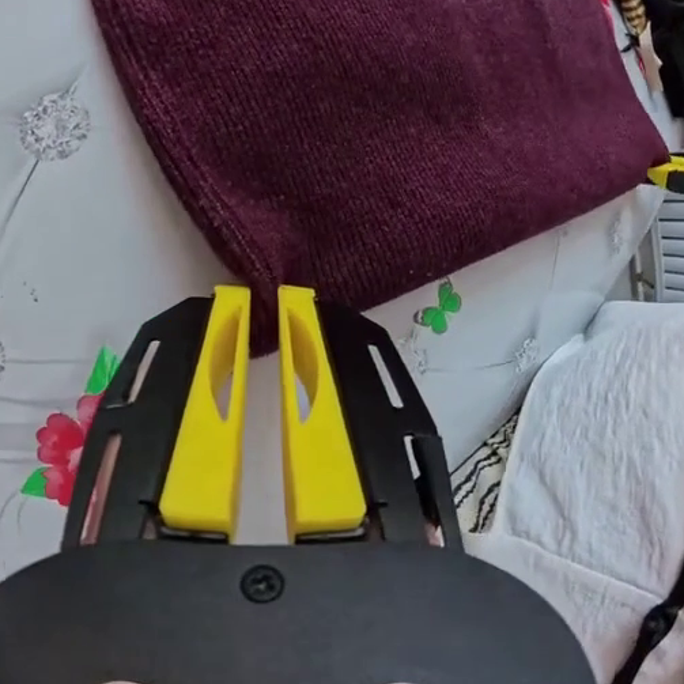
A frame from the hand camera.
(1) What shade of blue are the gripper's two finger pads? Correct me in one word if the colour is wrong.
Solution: Yellow
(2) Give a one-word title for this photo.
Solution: Gripping
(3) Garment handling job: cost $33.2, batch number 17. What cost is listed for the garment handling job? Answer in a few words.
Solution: $33.2
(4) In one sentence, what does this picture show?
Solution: A black gripper with yellow fingers is at the corner of a dark burgundy knitted fabric lying on a pale surface with flower designs, with white cloth off to the right.
(5) For my depth test, please say which of point (556, 133) and the point seen at (375, 72) is the farther object. Use a full sentence.
Solution: Checking point (556, 133) against the point seen at (375, 72), the farther from the camera turns out to be point (556, 133).
